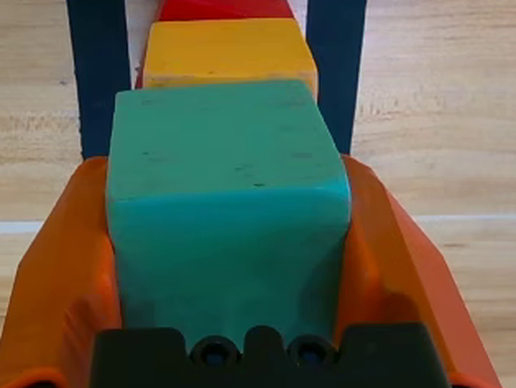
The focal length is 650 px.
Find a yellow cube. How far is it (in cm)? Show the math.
Pixel: (222, 50)
Edge pixels: (146, 49), (313, 58)
Apparent size = √((313 - 146)² + (58 - 49)²) = 167 px
Physical size ≈ 4.0 cm
Distance from the camera = focal length × physical size / apparent size = 650 × 4.0 / 167 = 15.6 cm
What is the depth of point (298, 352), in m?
0.077
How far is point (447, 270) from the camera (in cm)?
10.1
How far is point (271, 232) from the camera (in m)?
0.107
